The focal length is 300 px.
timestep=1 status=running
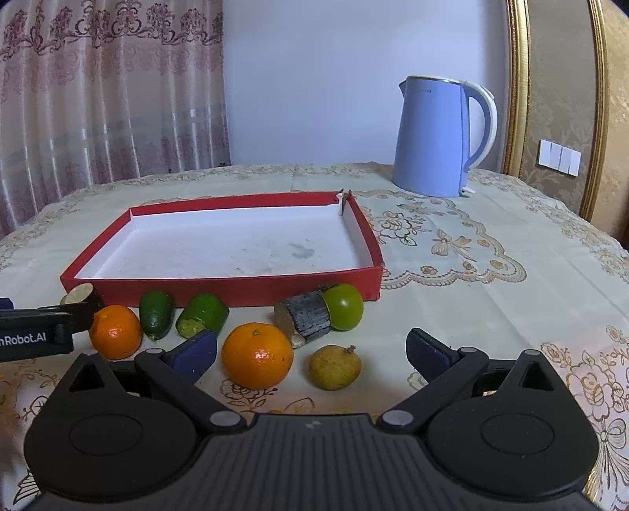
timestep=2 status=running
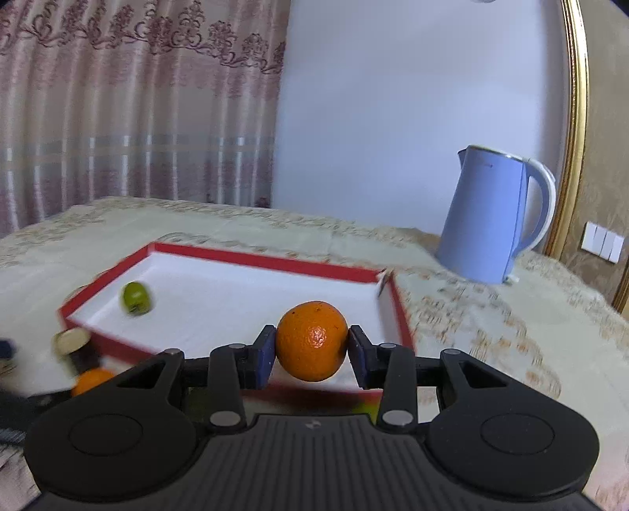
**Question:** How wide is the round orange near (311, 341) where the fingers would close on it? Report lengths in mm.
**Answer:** 31

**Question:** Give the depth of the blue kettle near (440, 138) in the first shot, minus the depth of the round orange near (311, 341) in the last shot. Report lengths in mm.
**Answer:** 350

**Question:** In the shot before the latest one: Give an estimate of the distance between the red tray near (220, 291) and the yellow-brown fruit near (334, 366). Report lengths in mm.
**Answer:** 115

